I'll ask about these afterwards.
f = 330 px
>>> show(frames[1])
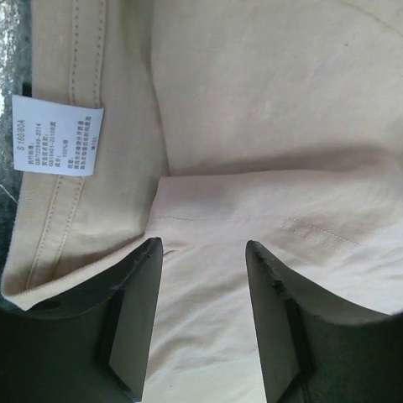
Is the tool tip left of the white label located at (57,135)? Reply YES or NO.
NO
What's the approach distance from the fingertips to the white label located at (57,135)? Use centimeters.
2.1
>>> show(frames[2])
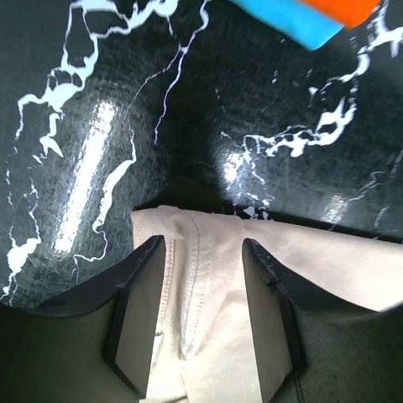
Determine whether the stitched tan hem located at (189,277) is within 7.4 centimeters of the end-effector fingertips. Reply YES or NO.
YES
